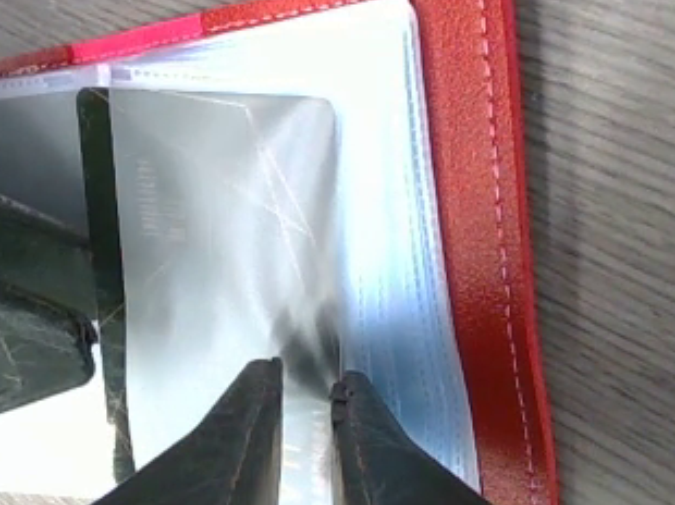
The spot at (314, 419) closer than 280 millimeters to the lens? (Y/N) Y.
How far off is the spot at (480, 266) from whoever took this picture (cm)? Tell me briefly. The spot at (480, 266) sits 12.9 centimeters from the camera.
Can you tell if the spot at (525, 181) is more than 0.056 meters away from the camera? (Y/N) Y.
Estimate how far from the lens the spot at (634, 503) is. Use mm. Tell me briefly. Measured from the camera, the spot at (634, 503) is 129 millimeters away.
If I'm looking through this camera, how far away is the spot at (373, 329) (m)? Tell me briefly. Relative to the camera, the spot at (373, 329) sits at a depth of 0.141 meters.
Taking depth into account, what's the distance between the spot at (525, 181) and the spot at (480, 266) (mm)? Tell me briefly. The 3D distance between the spot at (525, 181) and the spot at (480, 266) comes to 14 millimeters.
